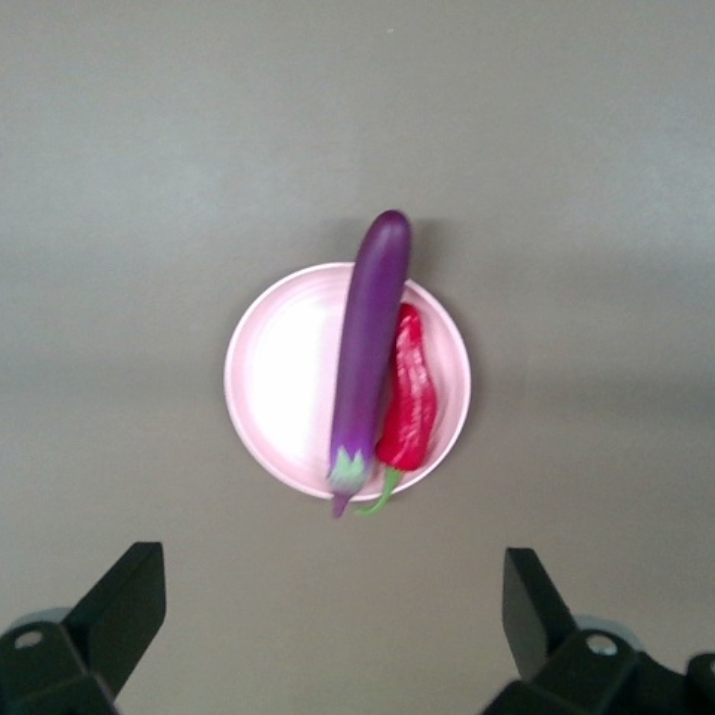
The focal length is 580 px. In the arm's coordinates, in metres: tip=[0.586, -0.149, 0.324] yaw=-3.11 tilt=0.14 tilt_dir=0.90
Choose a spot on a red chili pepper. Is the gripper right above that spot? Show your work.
Red chili pepper: pixel (414, 405)
Going straight down, the gripper lands at: (391, 372)
Offset right in the image ~ 0.018 m
Offset up in the image ~ -0.027 m
Image right, in the arm's axes = (cos(yaw), sin(yaw)) = (cos(-3.11), sin(-3.11)) = (-1.000, -0.032)
Image up, in the arm's axes = (-sin(yaw), cos(yaw)) = (0.032, -1.000)
Move = offset right * image right + offset up * image up = 0.018 * (-1.000, -0.032) + (-0.027) * (0.032, -1.000) = (-0.019, 0.026) m
Goal = tip + move = (0.586, -0.149) + (-0.019, 0.026) = (0.567, -0.123) m
Length of the move = sqrt((-0.019)**2 + 0.026**2) = 0.032 m
Lined up (within 0.02 m)? 0.032 >= 0.02, so no
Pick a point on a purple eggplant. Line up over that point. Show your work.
Purple eggplant: pixel (382, 267)
Going straight down, the gripper lands at: (391, 372)
Offset right in the image ~ -0.002 m
Offset up in the image ~ 0.081 m
Image right, in the arm's axes = (cos(yaw), sin(yaw)) = (cos(-3.11), sin(-3.11)) = (-1.000, -0.032)
Image up, in the arm's axes = (-sin(yaw), cos(yaw)) = (0.032, -1.000)
Move = offset right * image right + offset up * image up = -0.002 * (-1.000, -0.032) + 0.081 * (0.032, -1.000) = (0.005, -0.081) m
Goal = tip + move = (0.586, -0.149) + (0.005, -0.081) = (0.591, -0.230) m
Length of the move = sqrt(0.005**2 + (-0.081)**2) = 0.081 m
Lined up before moving (within 0.02 m)? 0.081 >= 0.02, so no
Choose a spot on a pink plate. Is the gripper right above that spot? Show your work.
Pink plate: pixel (285, 343)
Going straight down, the gripper lands at: (391, 372)
Offset right in the image ~ -0.088 m
Offset up in the image ~ 0.019 m
Image right, in the arm's axes = (cos(yaw), sin(yaw)) = (cos(-3.11), sin(-3.11)) = (-1.000, -0.032)
Image up, in the arm's axes = (-sin(yaw), cos(yaw)) = (0.032, -1.000)
Move = offset right * image right + offset up * image up = -0.088 * (-1.000, -0.032) + 0.019 * (0.032, -1.000) = (0.089, -0.016) m
Goal = tip + move = (0.586, -0.149) + (0.089, -0.016) = (0.675, -0.165) m
Length of the move = sqrt(0.089**2 + (-0.016)**2) = 0.090 m
Lined up (within 0.02 m)? 0.090 >= 0.02, so no
